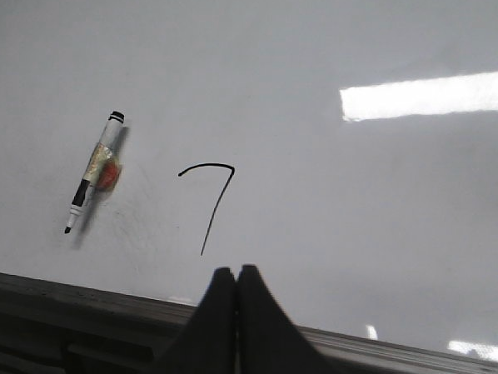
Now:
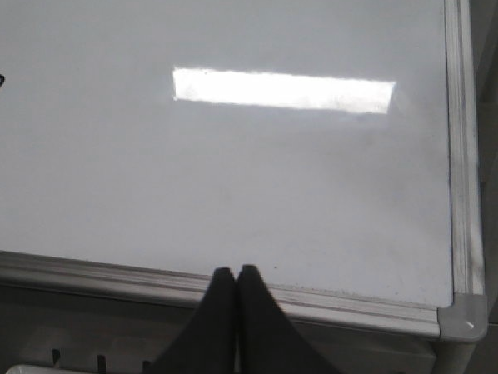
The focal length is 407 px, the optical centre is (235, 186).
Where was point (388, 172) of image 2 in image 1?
out of view
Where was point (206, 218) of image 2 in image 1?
[428, 291]
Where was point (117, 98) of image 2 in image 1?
[324, 178]
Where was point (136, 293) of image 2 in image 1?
[367, 365]
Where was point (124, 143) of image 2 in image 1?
[336, 219]
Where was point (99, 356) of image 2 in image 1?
out of view
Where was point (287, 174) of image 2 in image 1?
out of view
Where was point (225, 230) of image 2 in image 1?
[451, 304]
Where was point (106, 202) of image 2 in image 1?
[326, 275]
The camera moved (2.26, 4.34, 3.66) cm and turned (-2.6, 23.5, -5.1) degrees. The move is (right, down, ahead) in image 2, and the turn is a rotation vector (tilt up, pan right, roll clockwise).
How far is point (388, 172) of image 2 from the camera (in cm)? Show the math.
Same point in image 1: out of view, so can't triangulate
Depth by eye ~ 29.8 cm
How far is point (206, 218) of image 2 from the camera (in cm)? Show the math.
Same point in image 1: (428, 291)
Lens distortion: small
Without the rotation = (428, 291) rotated by (2.6, -23.5, 5.1) degrees = (240, 271)
Parallax in y = 271 - 218 = 53 px
Pixels from centre = 271 - 186 = 85 px
Depth = (focal length * move down - pixels from centre * move ahead) / parallax = (407 * 4.34 - 85 * 3.66) / 53 = (1766.38 - 311.1) / 53 = 1455.28 / 53 = 27.5 cm
